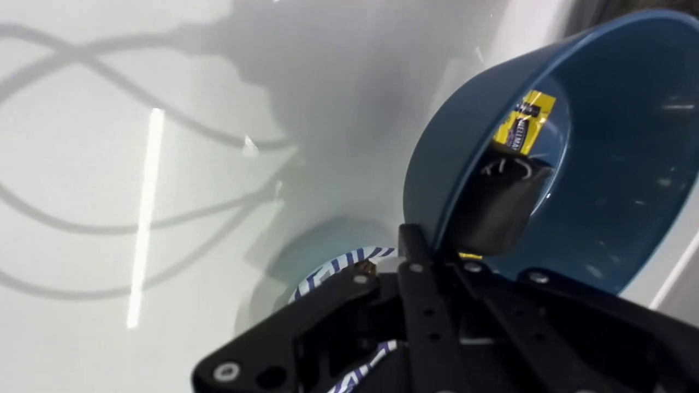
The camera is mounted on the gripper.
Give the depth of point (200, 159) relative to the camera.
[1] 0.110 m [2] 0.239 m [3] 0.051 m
2

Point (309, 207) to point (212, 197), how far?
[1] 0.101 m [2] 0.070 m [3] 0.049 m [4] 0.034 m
2

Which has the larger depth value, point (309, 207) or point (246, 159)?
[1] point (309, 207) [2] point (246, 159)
1

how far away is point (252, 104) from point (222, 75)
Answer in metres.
0.023 m.

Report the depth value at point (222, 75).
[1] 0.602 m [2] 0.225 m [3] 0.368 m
2

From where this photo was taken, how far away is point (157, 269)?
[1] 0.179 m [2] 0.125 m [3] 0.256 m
3

